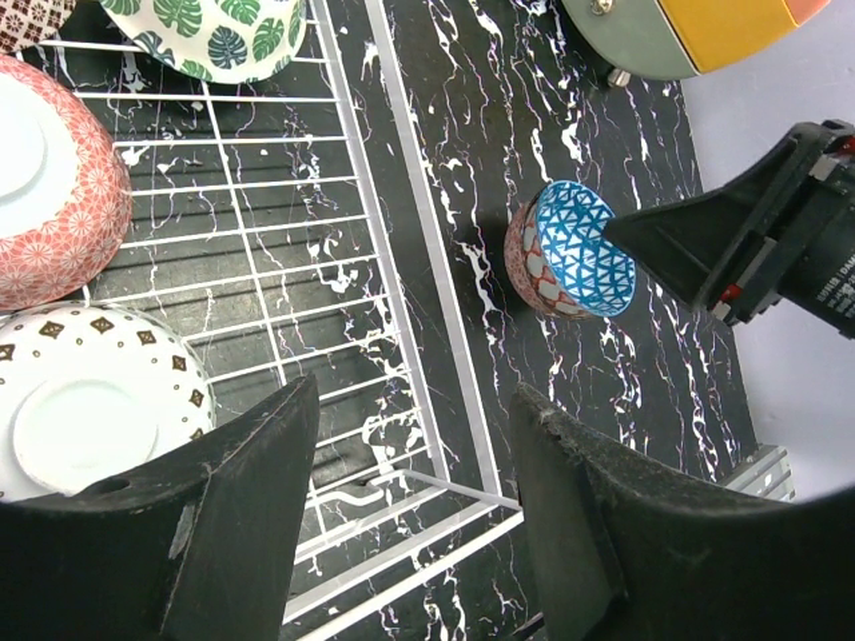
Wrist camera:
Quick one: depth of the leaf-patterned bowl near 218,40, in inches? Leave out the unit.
10.9
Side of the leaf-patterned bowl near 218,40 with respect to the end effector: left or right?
left
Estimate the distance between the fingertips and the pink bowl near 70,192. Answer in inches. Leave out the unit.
6.9
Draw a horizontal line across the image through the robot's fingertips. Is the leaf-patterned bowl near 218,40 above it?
yes
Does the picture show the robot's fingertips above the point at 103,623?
yes
